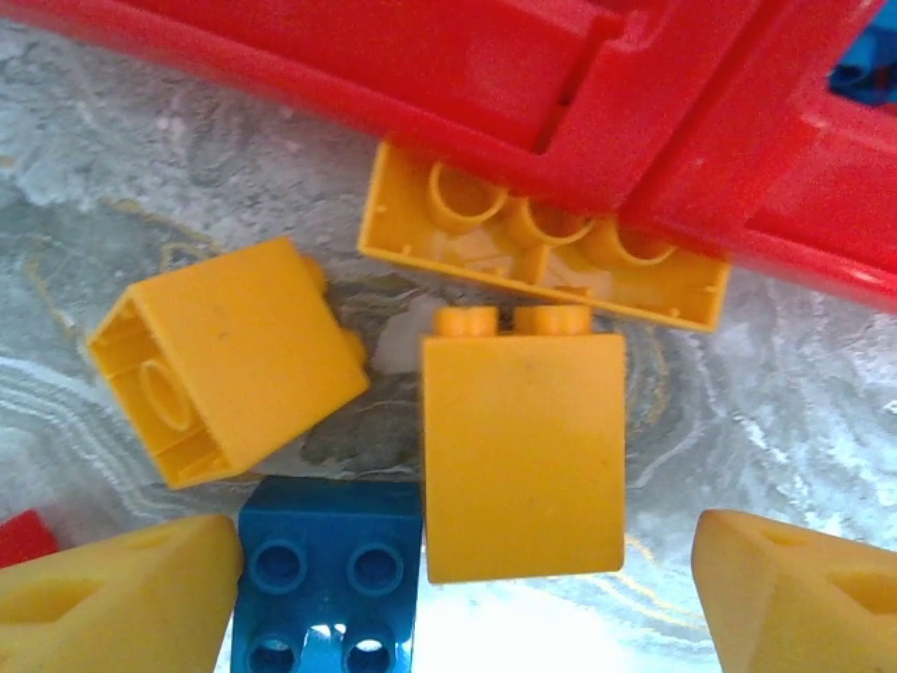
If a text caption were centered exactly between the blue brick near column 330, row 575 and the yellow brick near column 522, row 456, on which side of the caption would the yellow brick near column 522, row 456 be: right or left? right
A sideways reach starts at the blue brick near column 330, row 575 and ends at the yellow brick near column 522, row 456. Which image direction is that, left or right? right
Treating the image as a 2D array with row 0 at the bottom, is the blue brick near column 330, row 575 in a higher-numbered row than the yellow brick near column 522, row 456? no
